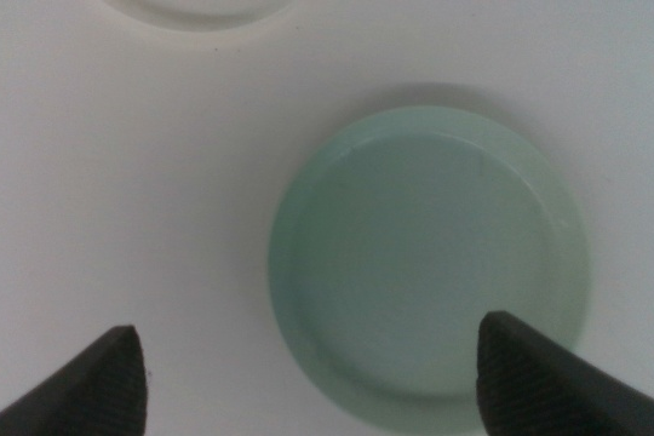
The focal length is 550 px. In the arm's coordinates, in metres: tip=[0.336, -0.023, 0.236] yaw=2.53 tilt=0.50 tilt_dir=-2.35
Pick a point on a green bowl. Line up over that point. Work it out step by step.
Green bowl: at (310, 330)
Where the gripper would land: (277, 318)
Offset right in the image ≈ 0.019 m
Offset up in the image ≈ -0.008 m
Image right, in the arm's axes = (cos(yaw), sin(yaw)) = (cos(2.53), sin(2.53)) = (-0.819, 0.574)
Image up, in the arm's axes = (-sin(yaw), cos(yaw)) = (-0.574, -0.819)
Move = offset right × image right + offset up × image up = 0.019 × (-0.819, 0.574) + (-0.008) × (-0.574, -0.819) = (-0.011, 0.017) m
New position = tip + move = (0.336, -0.023) + (-0.011, 0.017) = (0.325, -0.006) m
Length of the move = √((-0.011)² + 0.017²) = 0.02025 m
Lined up before moving (within 0.02 m)? 0.02025 ≥ 0.02, so no
